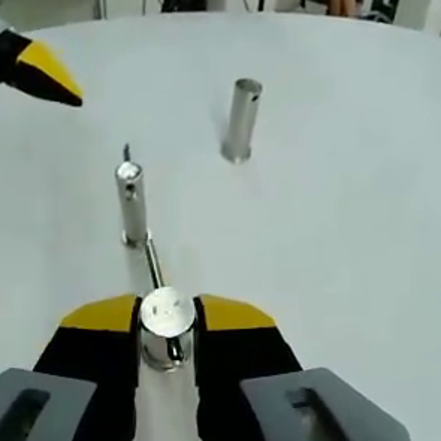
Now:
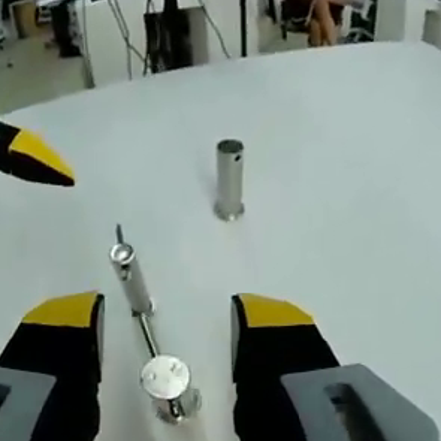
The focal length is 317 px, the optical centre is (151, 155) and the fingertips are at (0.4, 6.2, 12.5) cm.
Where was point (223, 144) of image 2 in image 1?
[242, 81]
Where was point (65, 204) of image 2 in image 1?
[69, 127]
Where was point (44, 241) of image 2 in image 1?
[43, 162]
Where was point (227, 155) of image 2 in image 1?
[245, 93]
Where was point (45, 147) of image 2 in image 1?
[55, 62]
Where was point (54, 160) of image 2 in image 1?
[63, 77]
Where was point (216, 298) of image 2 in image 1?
[216, 238]
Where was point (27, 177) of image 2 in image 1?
[33, 92]
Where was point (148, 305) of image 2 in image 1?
[144, 236]
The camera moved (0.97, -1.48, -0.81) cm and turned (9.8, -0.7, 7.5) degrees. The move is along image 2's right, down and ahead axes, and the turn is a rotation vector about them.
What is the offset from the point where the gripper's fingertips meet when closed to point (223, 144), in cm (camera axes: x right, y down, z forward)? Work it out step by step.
In image 1: (242, 81)
Lens distortion: too large to triangulate
Depth ≈ 22.1 cm
Right of the camera = (x - centre x) * depth / focal length = (223 - 151) * 22.1 / 317 = 5.0 cm
Down from the camera = (y - centre y) * depth / focal length = (144 - 155) * 22.1 / 317 = -0.8 cm
Offset = (right, down, depth) - fingertips = (5.0, -0.8, 22.1) - (0.4, 6.2, 12.5) = (4.6, -7.0, 9.6) cm
Would closing now pinch that exact spot? no
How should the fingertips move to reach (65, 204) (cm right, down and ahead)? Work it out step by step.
In image 1: (69, 127)
Lens distortion: too large to triangulate
Depth ≈ 28.9 cm
Right of the camera ≈ -8.2 cm
Down from the camera ≈ 4.6 cm
Offset = (right, down, depth) - fingertips = (-8.2, 4.6, 28.9) - (0.4, 6.2, 12.5) = (-8.6, -1.6, 16.4) cm
Would closing now pinch that exact spot? no
